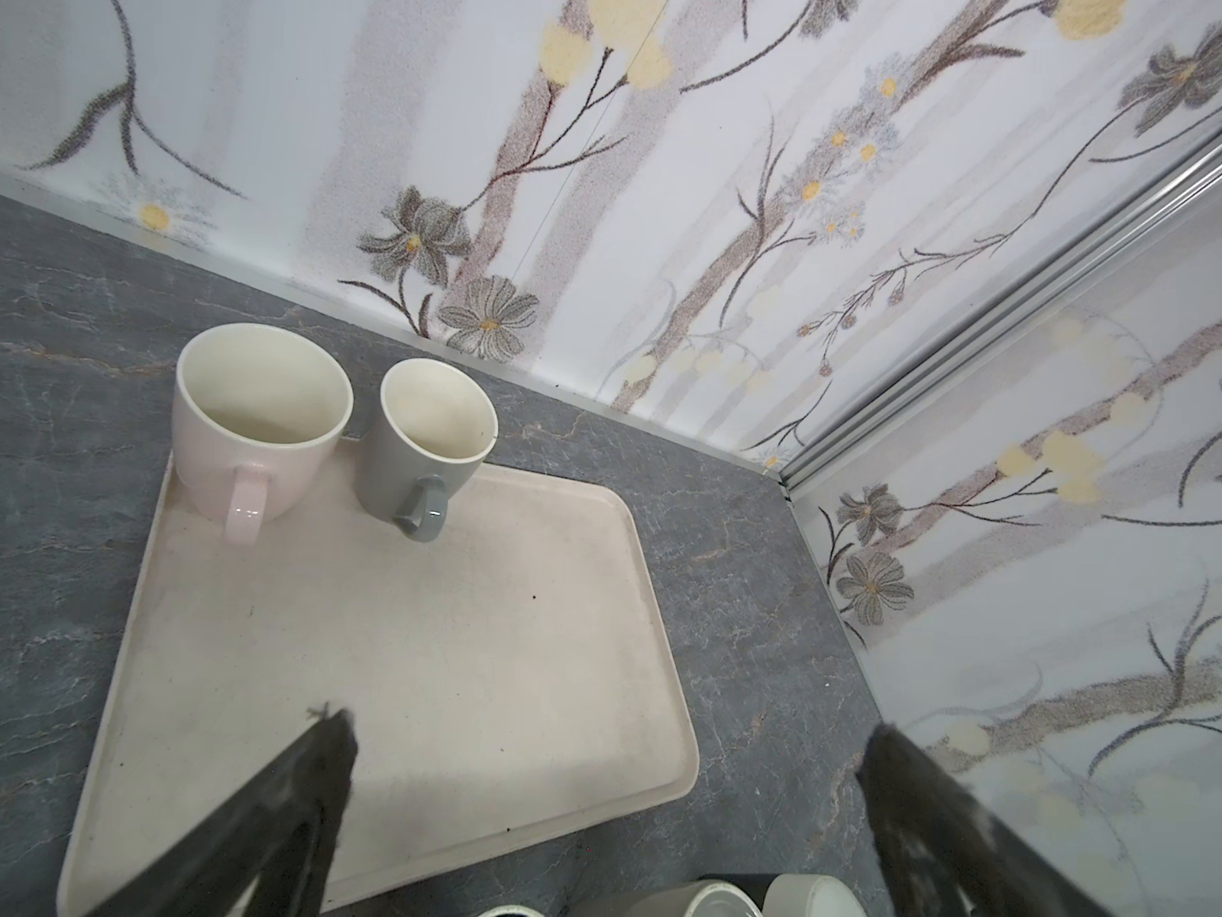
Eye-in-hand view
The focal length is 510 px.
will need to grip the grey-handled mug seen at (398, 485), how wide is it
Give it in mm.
Maybe 65 millimeters.
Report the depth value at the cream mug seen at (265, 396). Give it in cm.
It's roughly 30.8 centimeters from the lens.
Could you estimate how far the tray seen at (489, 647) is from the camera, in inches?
14.6 inches from the camera.
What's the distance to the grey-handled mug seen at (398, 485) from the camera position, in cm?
Close to 33.1 centimeters.
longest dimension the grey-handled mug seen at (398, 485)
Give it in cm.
It measures roughly 11.2 centimeters.
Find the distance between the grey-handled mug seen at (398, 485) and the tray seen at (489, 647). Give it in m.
Somewhere around 0.130 meters.
